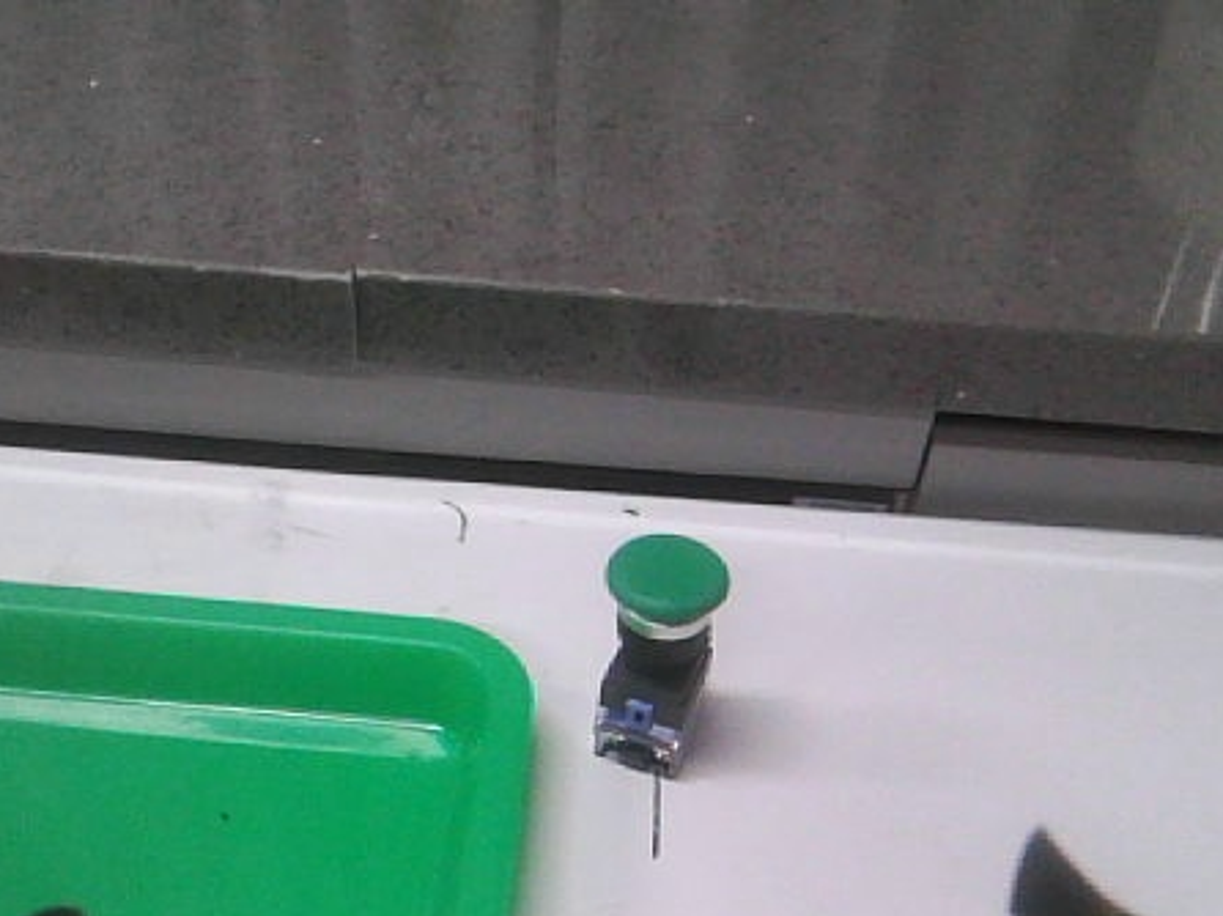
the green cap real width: 3.7 cm
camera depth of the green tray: 43.3 cm
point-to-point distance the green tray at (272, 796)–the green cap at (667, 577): 14.5 cm
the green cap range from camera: 40.9 cm
